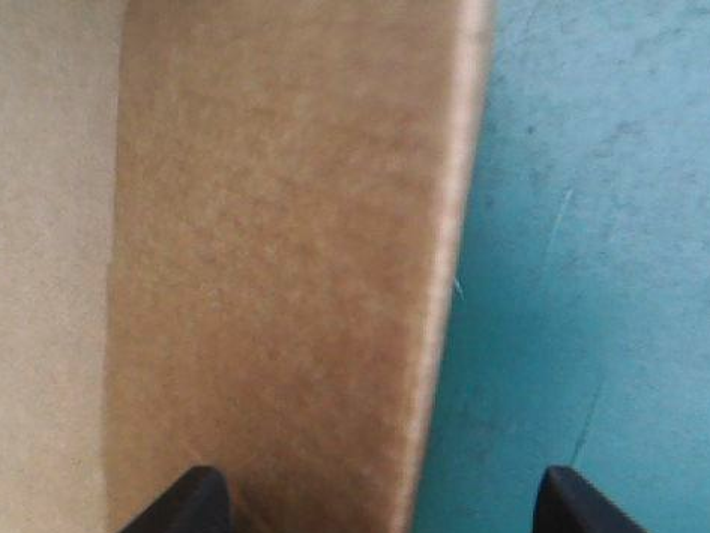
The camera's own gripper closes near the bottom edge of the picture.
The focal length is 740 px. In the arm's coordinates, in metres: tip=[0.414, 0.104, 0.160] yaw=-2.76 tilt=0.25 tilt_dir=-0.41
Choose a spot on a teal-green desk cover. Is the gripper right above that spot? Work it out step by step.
Teal-green desk cover: at (649, 337)
Where the gripper would land: (377, 520)
Gap right in the picture ~ 0.056 m
Gap up in the picture ~ 0.018 m
Picture right, in the arm's axes = (cos(yaw), sin(yaw)) = (cos(-2.76), sin(-2.76)) = (-0.928, -0.372)
Picture up, in the arm's axes = (-sin(yaw), cos(yaw)) = (0.372, -0.928)
Move = gap right * picture right + gap up * picture up = 0.056 * (-0.928, -0.372) + 0.018 * (0.372, -0.928) = (-0.045, -0.038) m
Goal = tip + move = (0.414, 0.104) + (-0.045, -0.038) = (0.369, 0.066) m
Distance to move = sqrt((-0.045)**2 + (-0.038)**2) = 0.059 m
Lined up (within 0.02 m)? 0.059 >= 0.02, so no
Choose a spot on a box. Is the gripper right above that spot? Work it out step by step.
Box: at (65, 128)
Where the gripper would land: (377, 520)
Gap right in the picture ~ -0.102 m
Gap up in the picture ~ 0.067 m
Picture right, in the arm's axes = (cos(yaw), sin(yaw)) = (cos(-2.76), sin(-2.76)) = (-0.928, -0.372)
Picture up, in the arm's axes = (-sin(yaw), cos(yaw)) = (0.372, -0.928)
Move = gap right * picture right + gap up * picture up = -0.102 * (-0.928, -0.372) + 0.067 * (0.372, -0.928) = (0.120, -0.024) m
Goal = tip + move = (0.414, 0.104) + (0.120, -0.024) = (0.534, 0.080) m
Distance to move = sqrt(0.120**2 + (-0.024)**2) = 0.122 m
Lined up (within 0.02 m)? 0.122 >= 0.02, so no
